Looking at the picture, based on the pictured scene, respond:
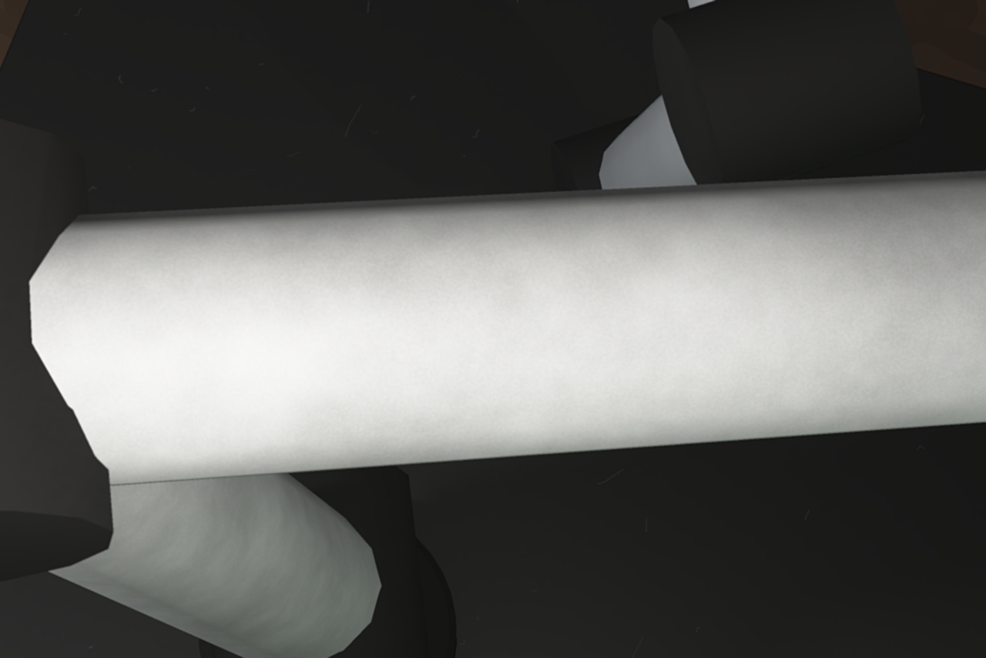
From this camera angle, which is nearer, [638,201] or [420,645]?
[638,201]

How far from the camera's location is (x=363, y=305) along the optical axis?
26.52 inches

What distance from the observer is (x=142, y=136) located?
1.38 metres

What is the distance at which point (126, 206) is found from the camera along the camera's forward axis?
1.36 meters

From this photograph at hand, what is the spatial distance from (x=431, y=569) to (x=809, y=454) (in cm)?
23.4

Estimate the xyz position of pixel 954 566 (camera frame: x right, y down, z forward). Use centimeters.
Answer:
(26.6, 13.7, 130.6)

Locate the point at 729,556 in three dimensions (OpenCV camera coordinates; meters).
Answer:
(0.136, 0.131, 1.307)

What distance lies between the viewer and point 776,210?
71.4cm

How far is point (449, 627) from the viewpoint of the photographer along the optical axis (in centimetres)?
125.9

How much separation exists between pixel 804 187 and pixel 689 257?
0.186ft

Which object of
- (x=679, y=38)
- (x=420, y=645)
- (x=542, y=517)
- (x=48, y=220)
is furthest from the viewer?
(x=542, y=517)

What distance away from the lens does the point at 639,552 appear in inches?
51.47

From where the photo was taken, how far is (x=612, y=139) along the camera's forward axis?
4.076ft

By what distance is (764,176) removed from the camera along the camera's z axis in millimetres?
886

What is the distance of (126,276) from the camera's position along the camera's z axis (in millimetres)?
663

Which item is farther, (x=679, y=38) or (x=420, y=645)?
(x=420, y=645)

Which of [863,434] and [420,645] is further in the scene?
[863,434]

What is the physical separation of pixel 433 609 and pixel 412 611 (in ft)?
0.41

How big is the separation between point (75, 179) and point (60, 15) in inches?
28.90

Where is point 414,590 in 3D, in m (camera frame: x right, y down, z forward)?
(-0.040, 0.133, 1.150)

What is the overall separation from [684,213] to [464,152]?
2.216 feet

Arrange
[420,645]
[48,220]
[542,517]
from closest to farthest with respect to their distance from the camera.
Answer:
[48,220] → [420,645] → [542,517]

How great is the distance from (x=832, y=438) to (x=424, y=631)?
303mm
